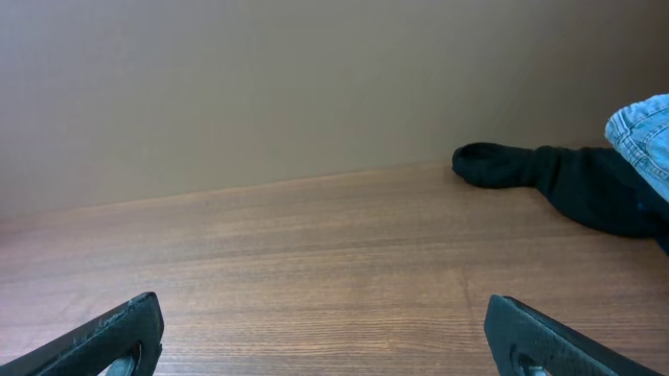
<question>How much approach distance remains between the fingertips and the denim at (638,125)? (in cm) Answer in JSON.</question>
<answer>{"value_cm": 25.0}</answer>
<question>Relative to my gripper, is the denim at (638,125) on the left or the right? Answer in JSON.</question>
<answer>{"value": "right"}</answer>
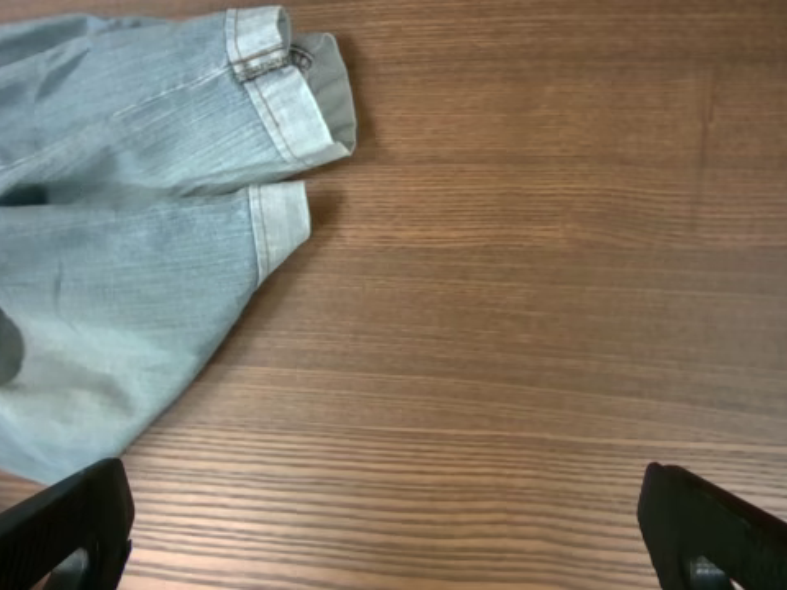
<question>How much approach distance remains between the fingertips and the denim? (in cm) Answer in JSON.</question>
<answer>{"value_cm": 27.8}</answer>
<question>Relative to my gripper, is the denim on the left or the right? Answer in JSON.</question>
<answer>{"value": "left"}</answer>
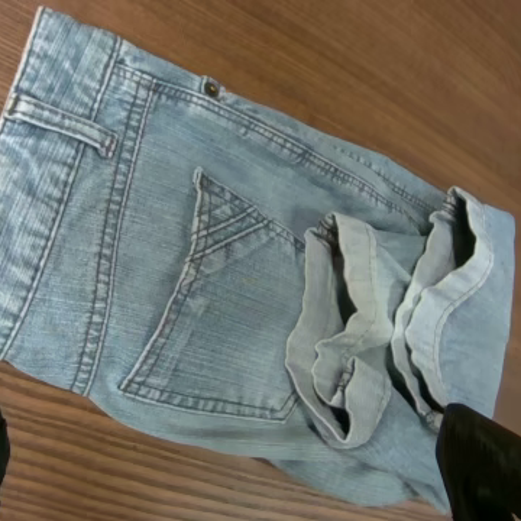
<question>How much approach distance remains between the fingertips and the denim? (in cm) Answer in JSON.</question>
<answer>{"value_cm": 17.2}</answer>
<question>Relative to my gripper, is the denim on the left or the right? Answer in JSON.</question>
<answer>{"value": "left"}</answer>
